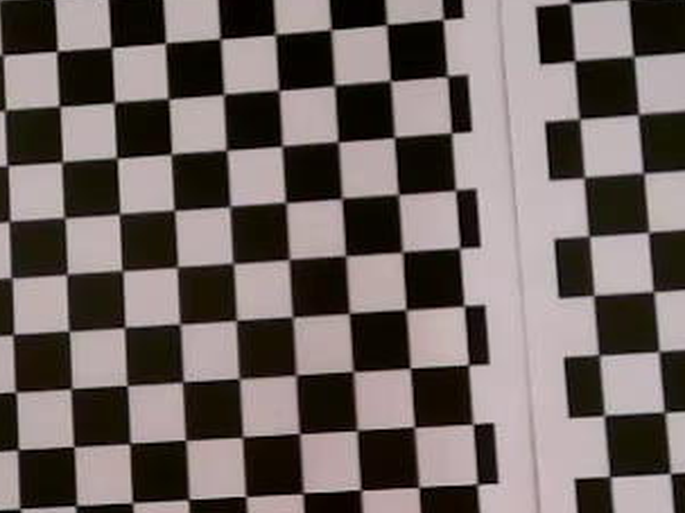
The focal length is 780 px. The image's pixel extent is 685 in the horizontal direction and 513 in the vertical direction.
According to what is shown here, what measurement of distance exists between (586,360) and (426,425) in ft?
0.06

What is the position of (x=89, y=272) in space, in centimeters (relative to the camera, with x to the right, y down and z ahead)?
(-2.9, 0.2, 9.1)

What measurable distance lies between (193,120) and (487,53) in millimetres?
34

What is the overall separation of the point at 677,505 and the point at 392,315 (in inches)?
1.45

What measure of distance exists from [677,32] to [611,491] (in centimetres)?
5.1

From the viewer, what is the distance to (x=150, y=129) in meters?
0.09

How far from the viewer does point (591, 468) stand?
0.09 metres

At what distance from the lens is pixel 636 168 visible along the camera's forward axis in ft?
0.28

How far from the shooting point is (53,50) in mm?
91

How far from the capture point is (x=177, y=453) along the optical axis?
0.09 metres

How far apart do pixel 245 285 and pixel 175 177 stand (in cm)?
1.5

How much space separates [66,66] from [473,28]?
0.05 m

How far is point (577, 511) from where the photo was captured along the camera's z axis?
87 mm

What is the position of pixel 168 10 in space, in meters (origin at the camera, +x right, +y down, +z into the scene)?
(-0.020, -0.029, 0.090)

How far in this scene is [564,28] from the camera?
86 mm

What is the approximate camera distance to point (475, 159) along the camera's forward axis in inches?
3.43

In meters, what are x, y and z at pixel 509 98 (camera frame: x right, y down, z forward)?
(0.019, -0.018, 0.087)

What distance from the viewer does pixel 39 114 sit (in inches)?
3.59
